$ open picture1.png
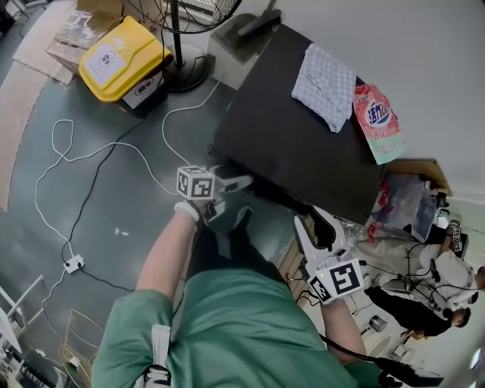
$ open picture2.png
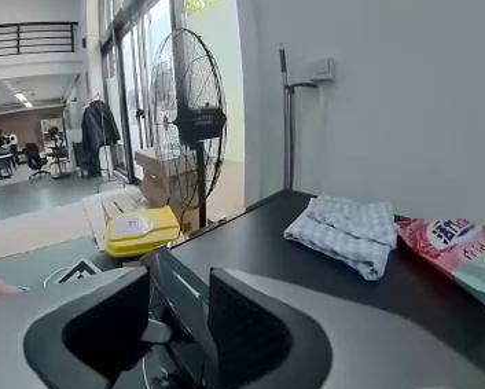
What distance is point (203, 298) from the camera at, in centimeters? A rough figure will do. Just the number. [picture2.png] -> 25
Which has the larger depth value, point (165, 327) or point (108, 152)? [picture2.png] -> point (108, 152)
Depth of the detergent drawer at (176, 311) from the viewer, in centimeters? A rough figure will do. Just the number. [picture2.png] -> 23
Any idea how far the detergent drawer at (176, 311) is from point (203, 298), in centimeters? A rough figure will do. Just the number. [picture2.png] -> 4
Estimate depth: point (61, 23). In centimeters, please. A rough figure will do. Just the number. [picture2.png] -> 217
